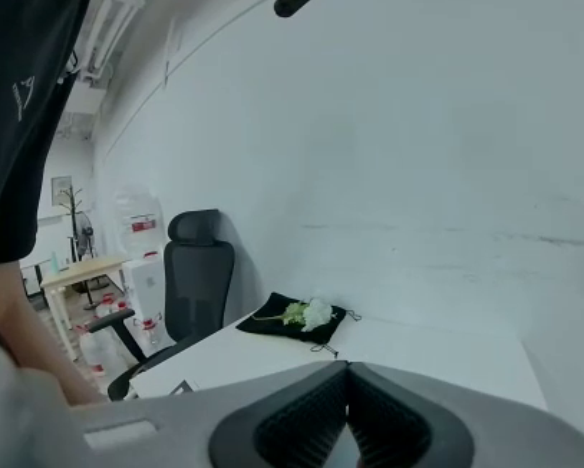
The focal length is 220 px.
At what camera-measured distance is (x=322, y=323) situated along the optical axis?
1.997 ft

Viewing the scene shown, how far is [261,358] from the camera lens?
0.548 meters

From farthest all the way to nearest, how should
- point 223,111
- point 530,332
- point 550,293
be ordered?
point 223,111
point 530,332
point 550,293

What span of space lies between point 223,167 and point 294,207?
17.68 inches

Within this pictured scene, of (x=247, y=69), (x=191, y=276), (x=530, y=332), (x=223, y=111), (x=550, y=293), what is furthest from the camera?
(x=191, y=276)

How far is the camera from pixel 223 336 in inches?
26.55

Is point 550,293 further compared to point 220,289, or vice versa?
point 220,289

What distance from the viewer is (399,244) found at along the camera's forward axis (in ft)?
1.879

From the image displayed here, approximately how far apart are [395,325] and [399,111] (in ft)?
2.132

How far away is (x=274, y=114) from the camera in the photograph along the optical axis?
2.589 ft

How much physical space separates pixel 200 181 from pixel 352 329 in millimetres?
1026

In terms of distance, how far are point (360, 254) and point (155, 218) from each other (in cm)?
150.2

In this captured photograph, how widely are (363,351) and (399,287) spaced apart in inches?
8.77

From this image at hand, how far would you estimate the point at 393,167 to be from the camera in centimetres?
55.4

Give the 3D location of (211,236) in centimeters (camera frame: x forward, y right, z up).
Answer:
(101.4, -36.8, -0.6)

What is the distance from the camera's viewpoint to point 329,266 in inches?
28.92

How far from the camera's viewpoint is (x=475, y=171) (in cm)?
41.9

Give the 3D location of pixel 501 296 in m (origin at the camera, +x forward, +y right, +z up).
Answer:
(0.397, 0.559, -0.162)

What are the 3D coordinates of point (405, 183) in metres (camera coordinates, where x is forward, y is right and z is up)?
(0.541, 0.305, 0.149)

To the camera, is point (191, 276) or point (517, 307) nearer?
point (517, 307)

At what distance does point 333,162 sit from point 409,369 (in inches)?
24.63

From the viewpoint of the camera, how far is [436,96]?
17.76 inches

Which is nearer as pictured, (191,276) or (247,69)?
(247,69)
